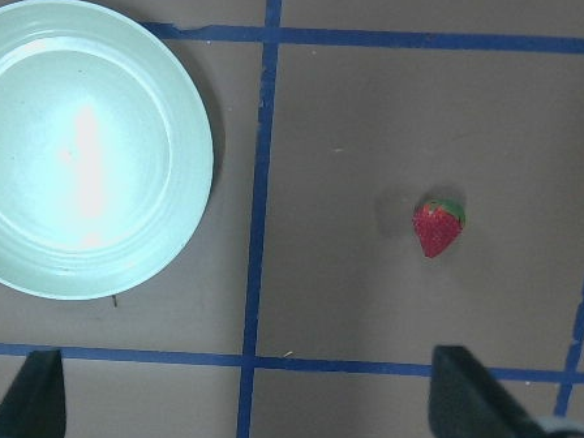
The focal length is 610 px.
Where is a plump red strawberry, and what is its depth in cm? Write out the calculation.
Pixel: (439, 220)
Edges: (417, 234), (463, 215)
Apparent size = sqrt((463 - 417)^2 + (234 - 215)^2) = 50 px
Real size ≈ 3.1 cm
Depth = focal length * real size / apparent size = 610 * 3.1 / 50 = 37.8 cm
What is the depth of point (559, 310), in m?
0.441
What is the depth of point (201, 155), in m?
0.399
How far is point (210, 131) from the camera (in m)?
0.414
